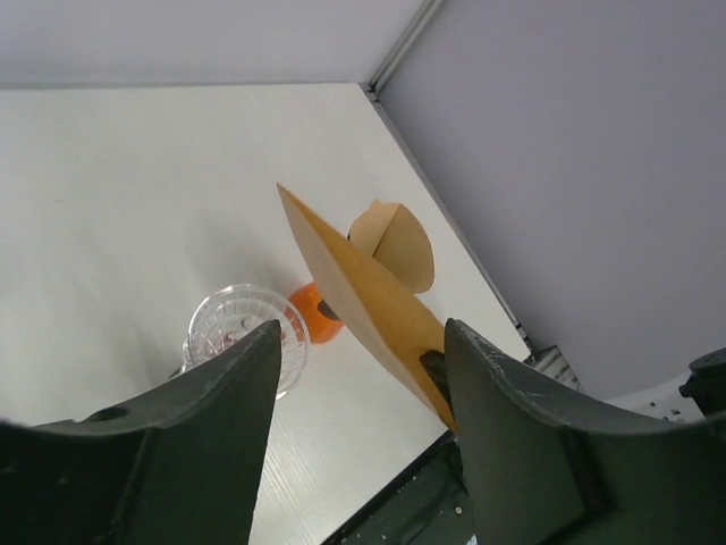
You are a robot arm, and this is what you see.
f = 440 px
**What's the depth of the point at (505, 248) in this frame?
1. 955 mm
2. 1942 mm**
1

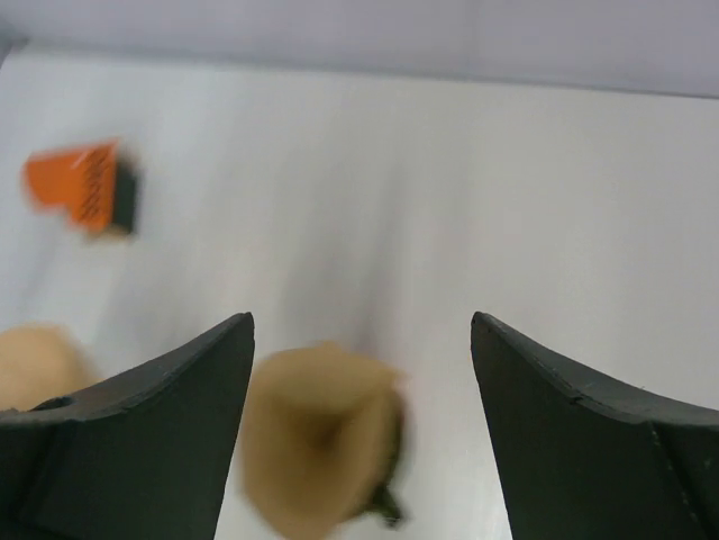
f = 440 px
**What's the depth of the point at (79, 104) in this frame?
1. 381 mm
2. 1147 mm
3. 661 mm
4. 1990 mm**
3

